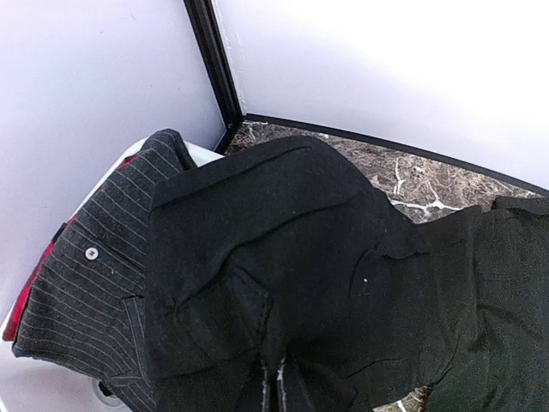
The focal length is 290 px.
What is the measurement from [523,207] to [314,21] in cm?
43.3

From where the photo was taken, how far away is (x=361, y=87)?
0.414 meters

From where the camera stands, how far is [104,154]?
1.042 ft

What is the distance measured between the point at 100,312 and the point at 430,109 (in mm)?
510

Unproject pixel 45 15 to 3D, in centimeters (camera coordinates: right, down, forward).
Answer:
(-21.1, -18.1, 18.2)

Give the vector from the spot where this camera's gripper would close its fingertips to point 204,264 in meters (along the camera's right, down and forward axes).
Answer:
(-0.042, -0.018, 0.089)

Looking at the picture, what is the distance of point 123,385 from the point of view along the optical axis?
264mm

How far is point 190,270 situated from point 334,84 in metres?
0.378

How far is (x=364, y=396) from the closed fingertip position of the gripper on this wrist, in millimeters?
192

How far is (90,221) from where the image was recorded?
22.1 cm

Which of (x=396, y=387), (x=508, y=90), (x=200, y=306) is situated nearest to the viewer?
(x=200, y=306)

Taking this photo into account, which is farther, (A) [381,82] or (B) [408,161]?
(B) [408,161]

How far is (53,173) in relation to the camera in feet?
0.835

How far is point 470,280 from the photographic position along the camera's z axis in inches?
11.03

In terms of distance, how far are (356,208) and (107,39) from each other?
0.321 meters

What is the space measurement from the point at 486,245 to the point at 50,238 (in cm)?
54.5

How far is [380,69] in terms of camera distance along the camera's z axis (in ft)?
1.228

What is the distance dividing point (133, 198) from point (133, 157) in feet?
0.130

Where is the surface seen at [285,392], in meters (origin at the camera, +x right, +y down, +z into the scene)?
(0.005, 0.048, 0.065)

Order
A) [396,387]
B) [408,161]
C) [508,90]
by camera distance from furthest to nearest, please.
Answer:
[408,161] > [508,90] > [396,387]

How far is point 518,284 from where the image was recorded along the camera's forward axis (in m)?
0.289

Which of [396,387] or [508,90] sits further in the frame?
[508,90]

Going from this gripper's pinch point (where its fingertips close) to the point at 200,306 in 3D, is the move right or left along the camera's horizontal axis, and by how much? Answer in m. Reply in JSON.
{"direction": "left", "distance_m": 0.044}

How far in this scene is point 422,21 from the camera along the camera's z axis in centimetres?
28.4

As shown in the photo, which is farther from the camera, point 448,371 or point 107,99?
point 107,99

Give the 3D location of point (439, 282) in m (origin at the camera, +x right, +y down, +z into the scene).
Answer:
(0.190, 0.083, 0.279)

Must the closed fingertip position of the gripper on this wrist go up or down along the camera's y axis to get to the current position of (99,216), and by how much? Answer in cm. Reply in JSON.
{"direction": "up", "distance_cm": 4.6}
